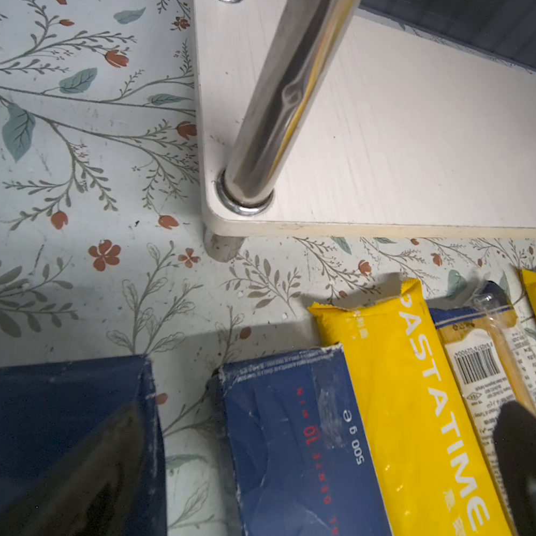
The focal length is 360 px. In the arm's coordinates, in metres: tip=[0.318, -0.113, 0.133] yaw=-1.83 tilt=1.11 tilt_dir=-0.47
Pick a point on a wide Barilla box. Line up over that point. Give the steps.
Wide Barilla box: at (302, 459)
Where the gripper would land: (239, 449)
Gap right in the picture ≈ 0.029 m
Gap up in the picture ≈ -0.004 m
Picture right, in the arm's axes = (cos(yaw), sin(yaw)) = (cos(-1.83), sin(-1.83)) = (-0.256, -0.967)
Picture up, in the arm's axes = (-sin(yaw), cos(yaw)) = (0.967, -0.256)
Move = gap right · picture right + gap up · picture up = 0.029 · (-0.256, -0.967) + (-0.004) · (0.967, -0.256) = (-0.011, -0.027) m
Target = tip + move = (0.318, -0.113) + (-0.011, -0.027) = (0.307, -0.140) m
Length of the move = √((-0.011)² + (-0.027)²) = 0.029 m
Lined up before the move (within 0.02 m)? 0.029 ≥ 0.02, so no
